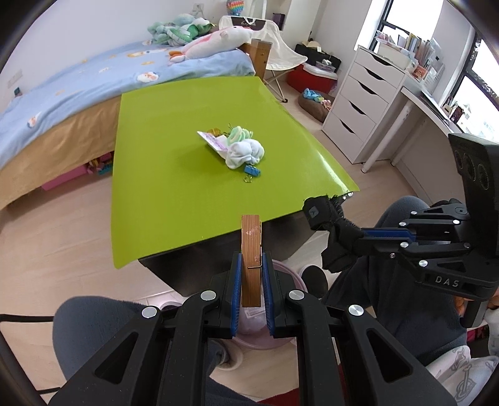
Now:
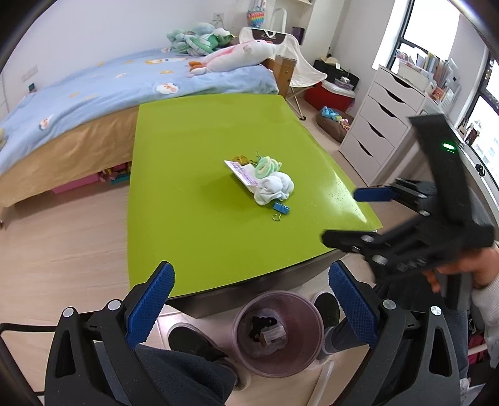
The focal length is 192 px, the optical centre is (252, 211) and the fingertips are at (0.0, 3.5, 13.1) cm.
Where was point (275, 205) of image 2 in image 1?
[245, 168]
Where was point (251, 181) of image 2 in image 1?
[222, 148]
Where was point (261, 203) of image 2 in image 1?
[232, 166]
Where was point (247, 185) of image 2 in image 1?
[219, 151]
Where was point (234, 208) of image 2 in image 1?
[207, 175]
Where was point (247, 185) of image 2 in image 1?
[218, 151]
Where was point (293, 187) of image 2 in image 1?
[264, 152]
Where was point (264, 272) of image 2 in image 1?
[235, 228]
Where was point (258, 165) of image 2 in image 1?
[230, 135]
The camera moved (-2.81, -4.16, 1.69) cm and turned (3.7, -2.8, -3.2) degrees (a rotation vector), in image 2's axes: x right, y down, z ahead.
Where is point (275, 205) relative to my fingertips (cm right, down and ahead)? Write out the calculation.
Same point in image 1: (245, 168)
Lens distortion: small
Corrected for the turn = (245, 168) rotated by (-3.7, 2.8, 3.2) degrees = (256, 181)
Disparity in y = 181 − 205 = -24 px
Pixels from centre = 181 − 211 = -30 px
Depth = (focal length × move down − pixels from centre × move ahead) / disparity = (192 × (-4.16) − (-30) × 1.69) / (-24) = (-798.72 − (-50.7)) / (-24) = -748.02 / (-24) = 31.2 cm
Right of the camera = (x − centre x) × depth / focal length = (275 − 252) × 31.2 / 192 = 3.7 cm
Down from the camera = (y − centre y) × depth / focal length = (205 − 211) × 31.2 / 192 = -1.0 cm
Offset = (right, down, depth) − fingertips = (3.7, -1.0, 31.2) − (0.0, 3.5, 13.1) = (3.7, -4.5, 18.1) cm
Would the fingertips close on that exact spot? no
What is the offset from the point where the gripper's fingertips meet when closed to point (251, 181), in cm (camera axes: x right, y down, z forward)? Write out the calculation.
Same point in image 1: (222, 148)
Lens distortion: too large to triangulate
Estimated depth ≈ 30.3 cm
Right of the camera = (x − centre x) × depth / focal length = (251 − 252) × 30.3 / 192 = -0.2 cm
Down from the camera = (y − centre y) × depth / focal length = (181 − 211) × 30.3 / 192 = -4.7 cm
Offset = (right, down, depth) − fingertips = (-0.2, -4.7, 30.3) − (0.0, 3.5, 13.1) = (-0.2, -8.2, 17.2) cm
Would the fingertips close on that exact spot? no
